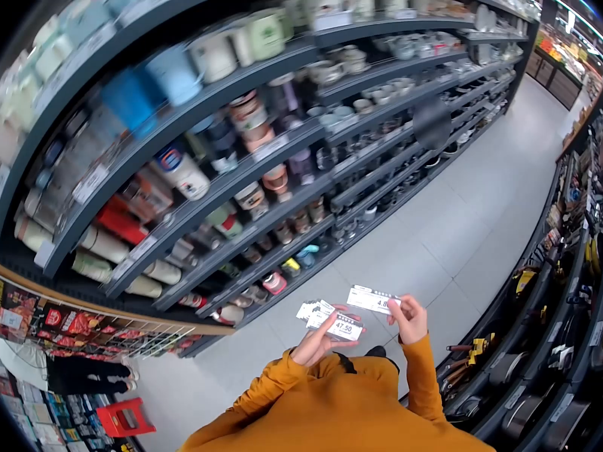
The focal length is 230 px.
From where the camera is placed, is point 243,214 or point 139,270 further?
point 243,214

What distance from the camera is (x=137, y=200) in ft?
1.653

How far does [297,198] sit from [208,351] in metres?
1.427

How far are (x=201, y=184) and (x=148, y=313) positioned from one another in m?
0.852

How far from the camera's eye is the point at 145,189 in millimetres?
511

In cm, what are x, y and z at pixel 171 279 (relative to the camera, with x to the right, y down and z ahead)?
(-50.0, 20.0, 76.8)

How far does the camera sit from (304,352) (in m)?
0.365

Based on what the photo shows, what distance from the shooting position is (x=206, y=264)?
0.810 metres

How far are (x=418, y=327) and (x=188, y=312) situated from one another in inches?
43.13

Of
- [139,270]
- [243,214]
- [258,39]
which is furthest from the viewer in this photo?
[243,214]

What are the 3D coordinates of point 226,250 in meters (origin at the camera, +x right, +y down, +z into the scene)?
(-0.280, 0.089, 0.828)

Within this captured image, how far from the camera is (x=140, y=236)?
52.6cm

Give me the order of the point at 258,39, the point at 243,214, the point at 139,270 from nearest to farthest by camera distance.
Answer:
the point at 258,39 < the point at 139,270 < the point at 243,214

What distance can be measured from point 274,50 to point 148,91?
0.267 m

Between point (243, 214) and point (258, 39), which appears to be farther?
point (243, 214)

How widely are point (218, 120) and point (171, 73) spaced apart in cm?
24.0

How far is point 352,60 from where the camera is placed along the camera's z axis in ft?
1.718

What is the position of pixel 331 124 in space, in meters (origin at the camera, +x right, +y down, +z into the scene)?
(0.091, -0.316, 0.666)

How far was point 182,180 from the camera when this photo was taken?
1.685ft

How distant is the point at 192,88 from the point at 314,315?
502mm

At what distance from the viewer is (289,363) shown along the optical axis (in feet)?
1.189

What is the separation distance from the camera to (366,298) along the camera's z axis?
15.97 inches
